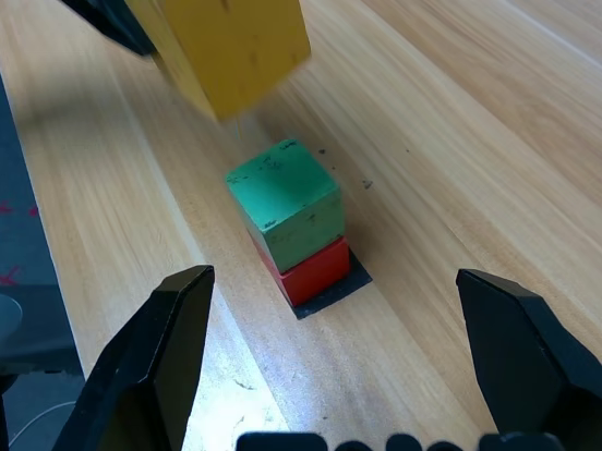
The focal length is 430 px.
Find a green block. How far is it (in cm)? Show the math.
Location: (289, 198)
Endpoints: (260, 155), (319, 250)
Apparent size = √((319 - 260)² + (250 - 155)²) = 112 px
Real size ≈ 5.5 cm
Depth = focal length · real size / apparent size = 430 · 5.5 / 112 = 21.1 cm
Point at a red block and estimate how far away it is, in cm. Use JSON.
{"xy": [325, 267], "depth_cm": 23.7}
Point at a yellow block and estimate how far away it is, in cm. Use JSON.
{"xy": [226, 51], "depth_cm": 12.0}
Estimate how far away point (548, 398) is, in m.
0.084
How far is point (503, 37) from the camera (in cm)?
33.9
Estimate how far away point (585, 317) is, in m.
0.226
